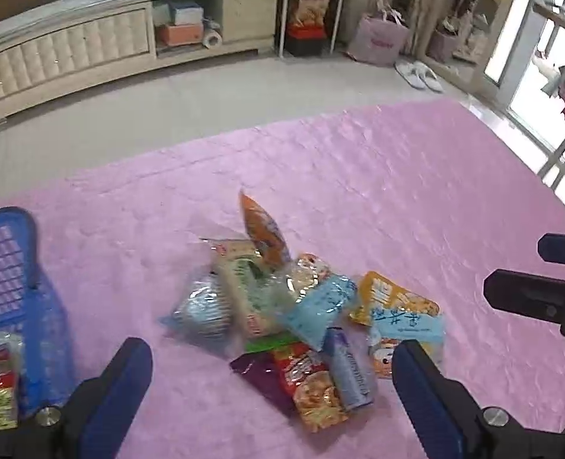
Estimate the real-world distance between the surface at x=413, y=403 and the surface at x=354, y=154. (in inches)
That's roughly 18.1 in.
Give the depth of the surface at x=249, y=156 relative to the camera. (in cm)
49.0 cm, roughly.
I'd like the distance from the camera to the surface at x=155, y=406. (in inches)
Maybe 10.8 in.
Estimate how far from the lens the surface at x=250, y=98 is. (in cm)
Roughly 136.4 cm.
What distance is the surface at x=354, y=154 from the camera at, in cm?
Close to 51.4 cm.
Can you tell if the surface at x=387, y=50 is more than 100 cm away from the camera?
yes
